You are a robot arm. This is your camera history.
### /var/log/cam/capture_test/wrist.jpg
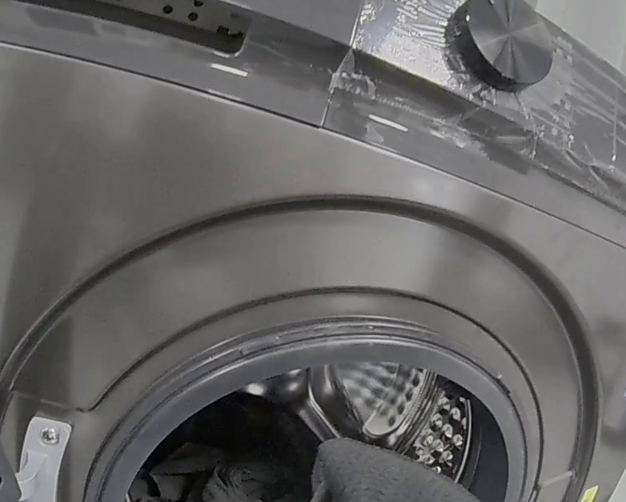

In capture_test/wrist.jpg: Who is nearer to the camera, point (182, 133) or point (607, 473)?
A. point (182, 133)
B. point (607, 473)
A.
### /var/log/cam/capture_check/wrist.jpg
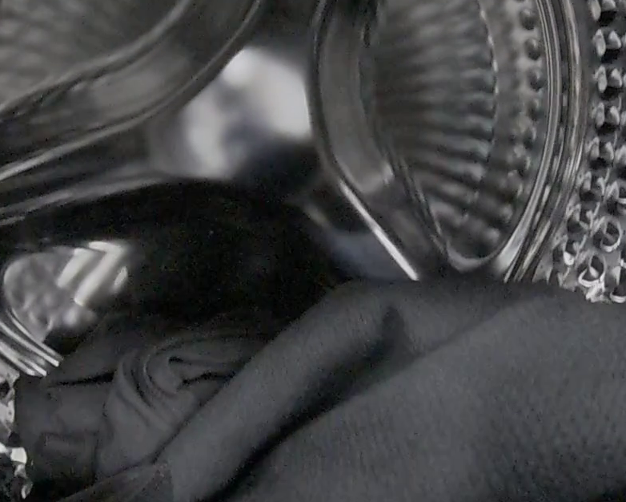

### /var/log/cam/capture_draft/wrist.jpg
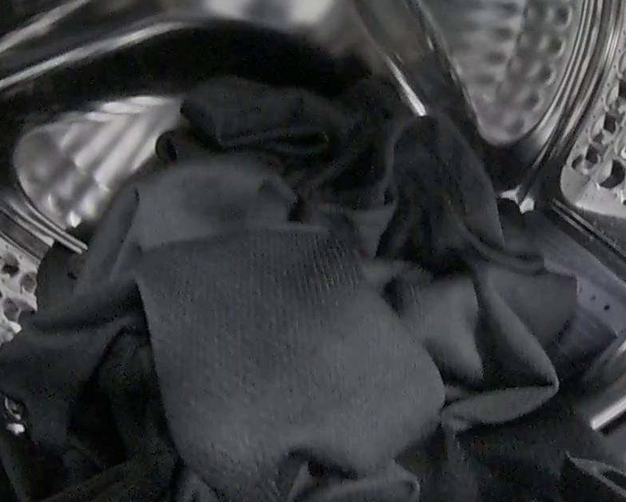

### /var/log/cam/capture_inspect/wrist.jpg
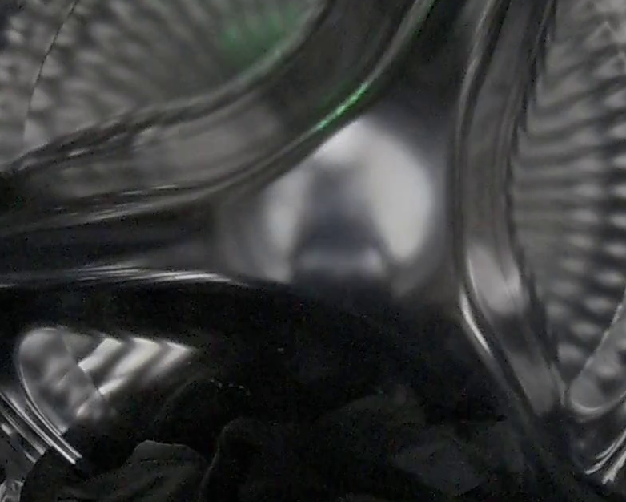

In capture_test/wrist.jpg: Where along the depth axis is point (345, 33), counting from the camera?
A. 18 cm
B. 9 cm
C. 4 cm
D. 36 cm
A.
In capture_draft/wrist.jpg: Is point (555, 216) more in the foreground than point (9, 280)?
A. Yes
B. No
B.
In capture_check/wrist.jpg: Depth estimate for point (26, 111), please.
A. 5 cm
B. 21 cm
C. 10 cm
B.
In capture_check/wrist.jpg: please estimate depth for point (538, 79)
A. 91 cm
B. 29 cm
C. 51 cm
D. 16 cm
B.
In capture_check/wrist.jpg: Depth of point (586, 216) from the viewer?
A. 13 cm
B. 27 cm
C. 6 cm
B.
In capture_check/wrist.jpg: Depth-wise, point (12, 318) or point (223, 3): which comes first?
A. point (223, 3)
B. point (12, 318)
A.
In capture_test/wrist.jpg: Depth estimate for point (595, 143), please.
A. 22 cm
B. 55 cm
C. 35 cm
A.
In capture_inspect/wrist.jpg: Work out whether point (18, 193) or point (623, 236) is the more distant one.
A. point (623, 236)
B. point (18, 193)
A.
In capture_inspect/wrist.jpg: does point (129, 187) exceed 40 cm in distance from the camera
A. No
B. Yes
A.
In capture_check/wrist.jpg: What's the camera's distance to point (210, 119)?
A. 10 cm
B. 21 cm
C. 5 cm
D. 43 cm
B.
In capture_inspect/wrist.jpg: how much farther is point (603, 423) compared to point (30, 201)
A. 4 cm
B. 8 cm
A.
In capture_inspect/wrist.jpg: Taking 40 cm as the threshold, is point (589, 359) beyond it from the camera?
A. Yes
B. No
B.
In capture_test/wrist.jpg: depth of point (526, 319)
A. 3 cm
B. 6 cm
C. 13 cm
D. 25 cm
D.
